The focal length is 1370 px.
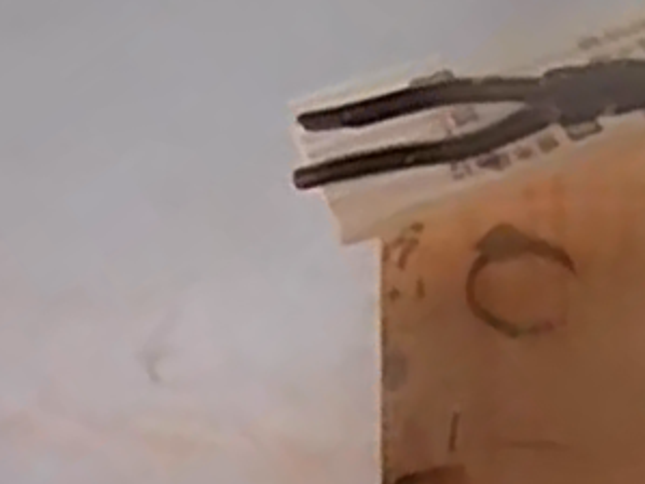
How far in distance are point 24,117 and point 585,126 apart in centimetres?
118.7

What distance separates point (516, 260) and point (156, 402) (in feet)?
3.066

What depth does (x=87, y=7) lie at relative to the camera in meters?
1.735

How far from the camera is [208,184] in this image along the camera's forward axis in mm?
1656

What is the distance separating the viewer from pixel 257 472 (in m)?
1.469

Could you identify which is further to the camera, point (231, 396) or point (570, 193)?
point (231, 396)

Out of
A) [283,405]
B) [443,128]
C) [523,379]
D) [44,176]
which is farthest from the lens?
[44,176]

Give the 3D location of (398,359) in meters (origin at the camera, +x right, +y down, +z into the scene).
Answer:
(0.034, 0.053, 0.613)

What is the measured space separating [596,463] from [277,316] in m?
0.950

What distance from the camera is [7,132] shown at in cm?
172.3

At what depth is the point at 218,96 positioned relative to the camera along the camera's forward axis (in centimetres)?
172.1

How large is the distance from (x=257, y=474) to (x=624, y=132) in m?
0.892

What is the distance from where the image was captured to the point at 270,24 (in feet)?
5.603

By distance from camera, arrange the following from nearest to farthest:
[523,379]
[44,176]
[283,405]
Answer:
[523,379] < [283,405] < [44,176]

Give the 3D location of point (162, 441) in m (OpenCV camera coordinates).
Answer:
(-0.174, 0.218, 1.499)

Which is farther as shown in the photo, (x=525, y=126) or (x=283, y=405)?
(x=283, y=405)

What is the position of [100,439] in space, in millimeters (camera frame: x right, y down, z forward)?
(-244, 217, 1511)

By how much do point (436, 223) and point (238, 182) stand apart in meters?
1.034

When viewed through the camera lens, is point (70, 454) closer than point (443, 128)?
No

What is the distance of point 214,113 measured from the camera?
1690mm

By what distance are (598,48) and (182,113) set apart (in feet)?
3.454

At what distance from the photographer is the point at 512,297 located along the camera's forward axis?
0.624 metres

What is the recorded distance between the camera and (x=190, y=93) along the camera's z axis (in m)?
1.697
